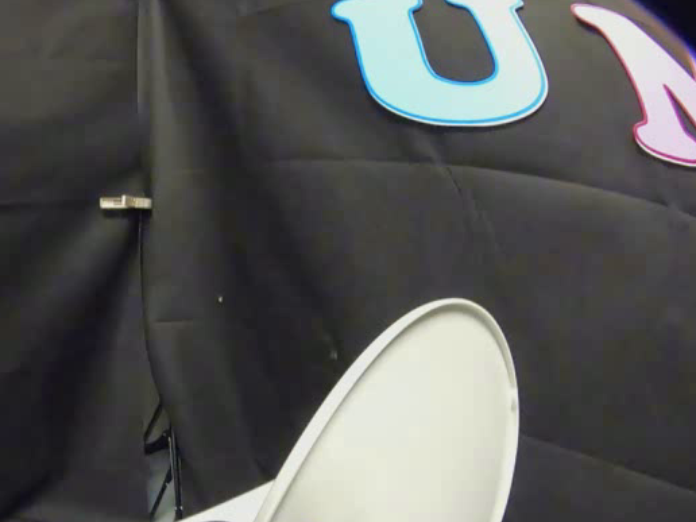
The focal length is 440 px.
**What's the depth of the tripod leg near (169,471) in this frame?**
It's roughly 99.6cm from the lens.

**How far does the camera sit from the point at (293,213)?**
83.2cm from the camera.

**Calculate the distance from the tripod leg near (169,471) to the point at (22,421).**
Around 48.5cm, point to point.

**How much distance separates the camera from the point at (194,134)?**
Estimated at 93.8cm.

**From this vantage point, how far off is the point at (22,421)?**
Close to 66.3cm.

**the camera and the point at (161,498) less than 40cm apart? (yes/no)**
No.

